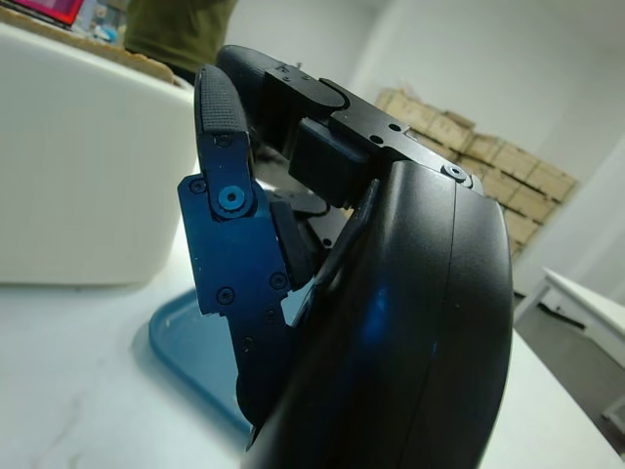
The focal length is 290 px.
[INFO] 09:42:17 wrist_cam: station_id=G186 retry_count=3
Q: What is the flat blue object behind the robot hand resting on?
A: It is resting on a white table.
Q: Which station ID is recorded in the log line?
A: G186
Q: Please report the distance between the lens and the point at (79, 166).
A: 18.8 cm
Q: Which sits closer to the camera, point (19, 254) or point (113, 410), in this frame?
A: point (113, 410)
Q: what depth is the blue tray at (187, 346) at
A: 22.2 cm
Q: The white table at (68, 392) is it farther from camera than point (403, 453)? Return a boolean.
A: true
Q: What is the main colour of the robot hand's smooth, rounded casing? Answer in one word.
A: Black
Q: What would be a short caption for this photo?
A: Black robotic hand above a table
